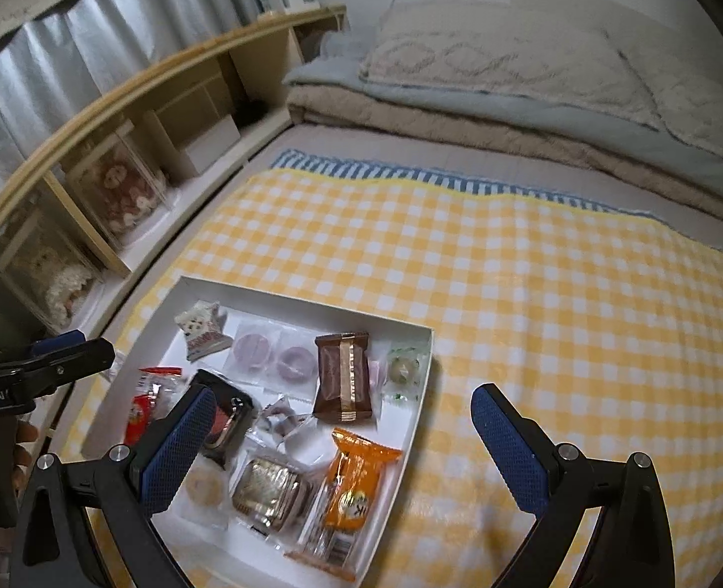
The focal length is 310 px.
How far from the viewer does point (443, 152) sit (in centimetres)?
54.8

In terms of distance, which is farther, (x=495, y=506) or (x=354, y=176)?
(x=354, y=176)

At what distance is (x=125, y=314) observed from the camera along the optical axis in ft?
1.316

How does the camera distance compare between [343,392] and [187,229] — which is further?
[187,229]

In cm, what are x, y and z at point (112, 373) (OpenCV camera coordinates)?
(-31.9, 10.2, 29.4)

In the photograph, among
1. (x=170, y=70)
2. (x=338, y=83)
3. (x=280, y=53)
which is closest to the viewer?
(x=170, y=70)

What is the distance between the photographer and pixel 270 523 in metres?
0.186

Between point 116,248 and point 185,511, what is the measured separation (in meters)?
0.509

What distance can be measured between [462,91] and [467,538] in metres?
0.706

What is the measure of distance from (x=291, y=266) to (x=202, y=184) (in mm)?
344

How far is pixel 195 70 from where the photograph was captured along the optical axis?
573 mm

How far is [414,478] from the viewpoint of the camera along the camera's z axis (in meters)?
0.230

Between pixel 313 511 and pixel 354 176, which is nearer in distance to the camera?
pixel 313 511

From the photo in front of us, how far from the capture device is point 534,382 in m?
0.259

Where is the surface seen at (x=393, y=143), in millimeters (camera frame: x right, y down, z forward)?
(71, -313, 590)

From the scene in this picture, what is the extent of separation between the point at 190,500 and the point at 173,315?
229mm

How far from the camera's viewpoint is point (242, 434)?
259 millimetres

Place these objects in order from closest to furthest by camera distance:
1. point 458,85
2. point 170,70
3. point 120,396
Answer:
point 120,396, point 170,70, point 458,85

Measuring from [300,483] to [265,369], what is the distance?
12.7 centimetres

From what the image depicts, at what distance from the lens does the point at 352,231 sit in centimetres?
42.2

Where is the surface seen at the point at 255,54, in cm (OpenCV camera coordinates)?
(-29.0, -69.6, 65.6)

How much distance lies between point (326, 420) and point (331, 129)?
2.102 feet

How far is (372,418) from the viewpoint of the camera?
0.880 feet
